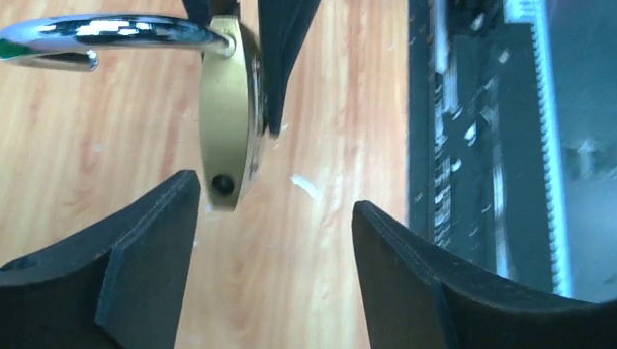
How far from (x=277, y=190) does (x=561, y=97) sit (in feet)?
1.119

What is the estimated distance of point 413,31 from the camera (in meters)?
0.541

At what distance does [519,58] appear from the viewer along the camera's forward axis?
53.0 cm

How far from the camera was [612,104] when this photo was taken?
51.7 centimetres

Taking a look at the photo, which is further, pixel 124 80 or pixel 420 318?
pixel 124 80

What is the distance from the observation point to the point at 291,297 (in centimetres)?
45.1

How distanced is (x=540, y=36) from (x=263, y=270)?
1.400 feet

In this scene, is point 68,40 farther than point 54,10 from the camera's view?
No

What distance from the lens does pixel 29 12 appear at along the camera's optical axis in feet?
1.735

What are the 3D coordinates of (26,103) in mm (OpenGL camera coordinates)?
(-342, 85, -495)

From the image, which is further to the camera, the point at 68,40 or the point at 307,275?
the point at 307,275

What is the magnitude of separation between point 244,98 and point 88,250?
0.078 m

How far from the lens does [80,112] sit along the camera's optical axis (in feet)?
1.624

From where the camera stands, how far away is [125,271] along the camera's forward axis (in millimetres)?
85

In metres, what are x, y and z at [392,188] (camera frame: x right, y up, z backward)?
(0.090, -0.015, -0.485)

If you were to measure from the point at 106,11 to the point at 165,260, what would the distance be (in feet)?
1.821

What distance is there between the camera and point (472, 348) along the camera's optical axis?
69 millimetres

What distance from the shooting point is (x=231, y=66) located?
14.3 cm

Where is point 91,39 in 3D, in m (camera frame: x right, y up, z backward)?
(-0.052, 0.032, -0.098)

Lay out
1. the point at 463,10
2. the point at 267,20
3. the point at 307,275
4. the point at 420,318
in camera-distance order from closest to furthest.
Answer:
the point at 420,318 → the point at 267,20 → the point at 307,275 → the point at 463,10

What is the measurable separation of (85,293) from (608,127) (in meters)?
0.577

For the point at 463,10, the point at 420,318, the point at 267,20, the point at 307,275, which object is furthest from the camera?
the point at 463,10

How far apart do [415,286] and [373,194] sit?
398 millimetres
